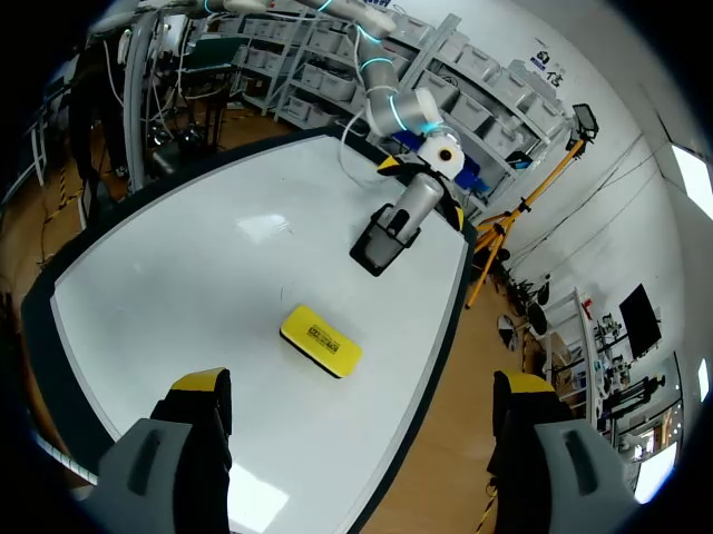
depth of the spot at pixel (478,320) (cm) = 175
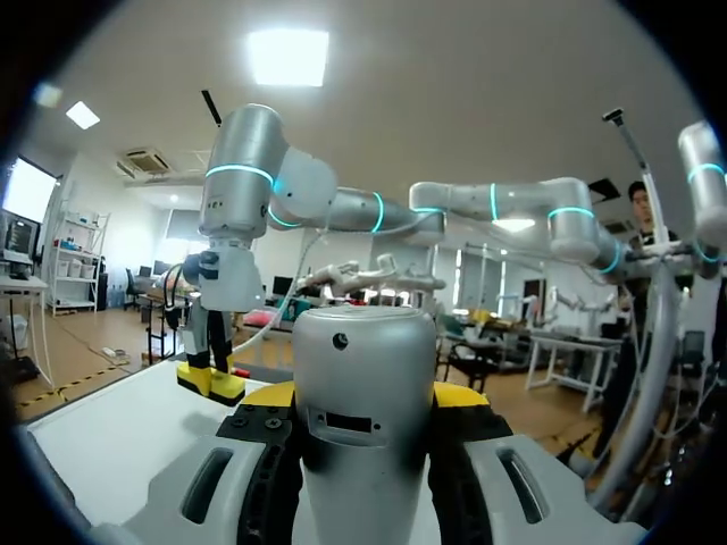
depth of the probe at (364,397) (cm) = 7
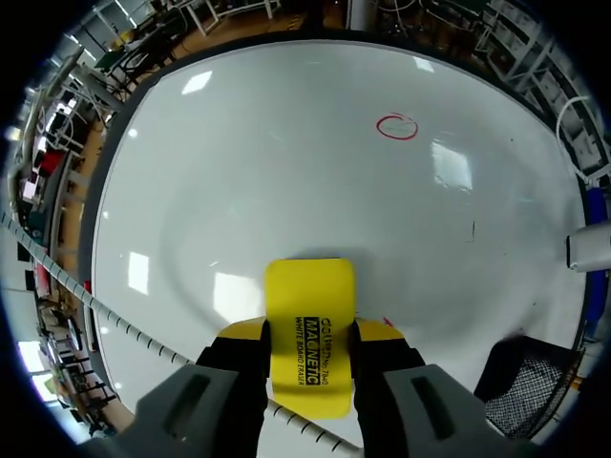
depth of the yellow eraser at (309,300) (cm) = 10
